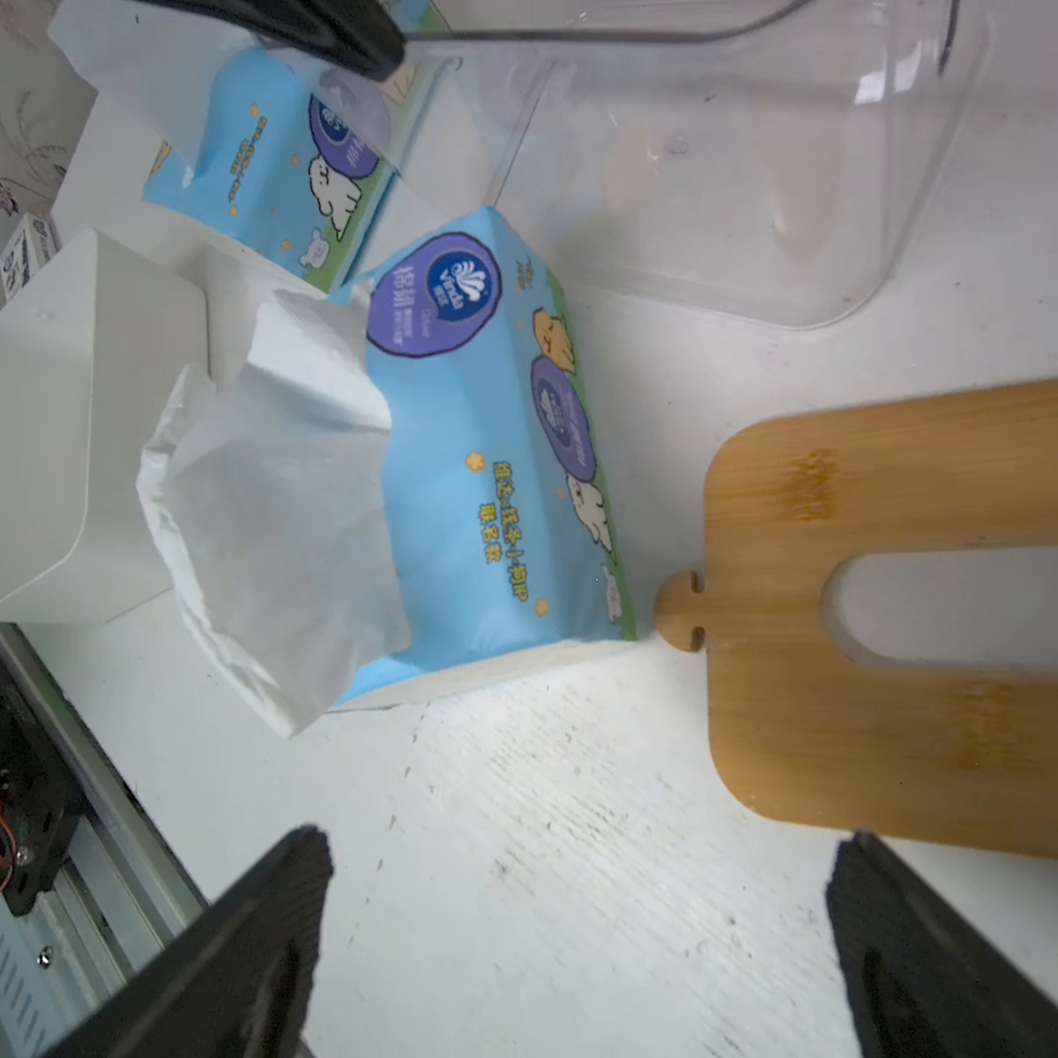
> Would light from a torch held at the blue pack seen at (506, 556) have to travel right or left across the picture to reach the tissue seen at (259, 465)?
left
> Loading items starting from the right side of the image, is the blue pack seen at (506, 556) loaded after or before the tissue seen at (259, 465)?
before
